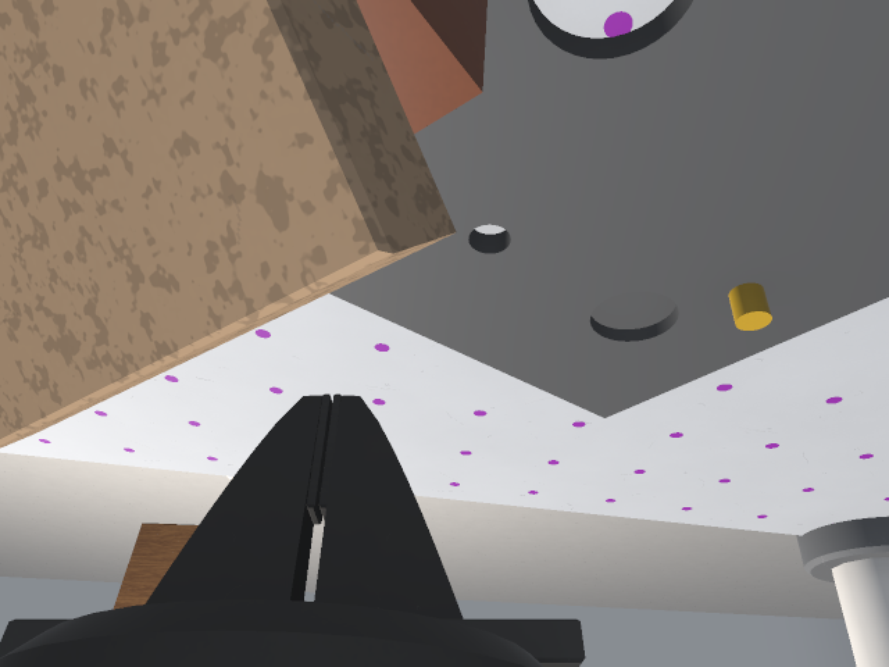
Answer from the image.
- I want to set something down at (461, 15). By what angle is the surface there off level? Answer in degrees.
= 90
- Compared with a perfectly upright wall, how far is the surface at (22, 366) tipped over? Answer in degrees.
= 47
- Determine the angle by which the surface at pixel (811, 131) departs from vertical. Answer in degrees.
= 90
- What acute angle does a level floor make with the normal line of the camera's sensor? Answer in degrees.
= 34
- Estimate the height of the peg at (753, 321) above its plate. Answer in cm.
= 1
